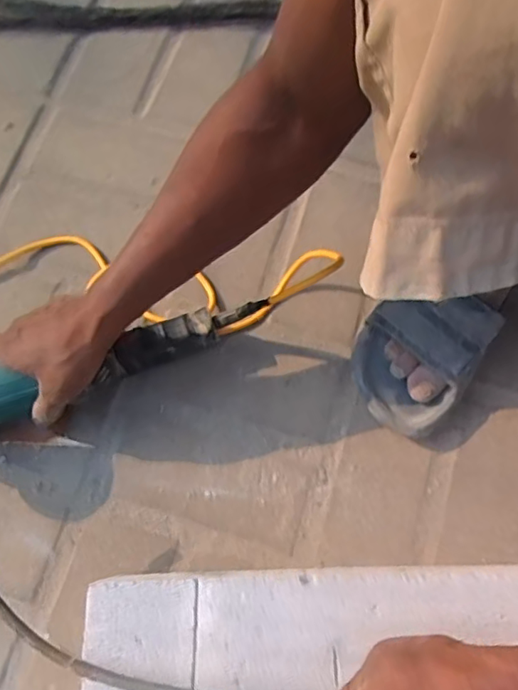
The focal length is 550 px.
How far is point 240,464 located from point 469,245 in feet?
1.25

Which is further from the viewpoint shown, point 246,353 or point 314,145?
point 246,353

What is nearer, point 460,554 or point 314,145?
point 314,145

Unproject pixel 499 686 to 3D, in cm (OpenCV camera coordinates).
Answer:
(14.2, 20.3, 31.3)

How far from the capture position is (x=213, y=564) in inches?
19.81

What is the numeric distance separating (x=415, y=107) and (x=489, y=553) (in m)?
0.46

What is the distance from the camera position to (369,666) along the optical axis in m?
0.35

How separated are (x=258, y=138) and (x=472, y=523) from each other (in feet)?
1.29

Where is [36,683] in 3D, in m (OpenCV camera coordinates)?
(-0.191, 0.293, 0.469)

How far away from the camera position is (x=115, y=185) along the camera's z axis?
640 millimetres

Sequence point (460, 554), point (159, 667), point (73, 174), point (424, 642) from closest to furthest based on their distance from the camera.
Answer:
point (424, 642), point (159, 667), point (460, 554), point (73, 174)

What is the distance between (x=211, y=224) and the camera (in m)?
0.41

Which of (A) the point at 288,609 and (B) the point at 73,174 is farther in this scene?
(B) the point at 73,174

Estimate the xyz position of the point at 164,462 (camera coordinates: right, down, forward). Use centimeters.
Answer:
(-9.1, 11.6, 53.3)

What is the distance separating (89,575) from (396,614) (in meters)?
0.28

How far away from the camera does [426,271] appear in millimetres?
198

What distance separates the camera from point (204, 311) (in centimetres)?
54.1

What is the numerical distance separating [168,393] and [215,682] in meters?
0.26

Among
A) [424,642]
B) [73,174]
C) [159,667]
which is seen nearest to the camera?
[424,642]

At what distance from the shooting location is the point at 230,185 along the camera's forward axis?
0.39 meters

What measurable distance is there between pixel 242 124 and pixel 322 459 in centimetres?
31.7

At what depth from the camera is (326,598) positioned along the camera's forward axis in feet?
1.40

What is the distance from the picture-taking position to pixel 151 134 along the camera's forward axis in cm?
67.0
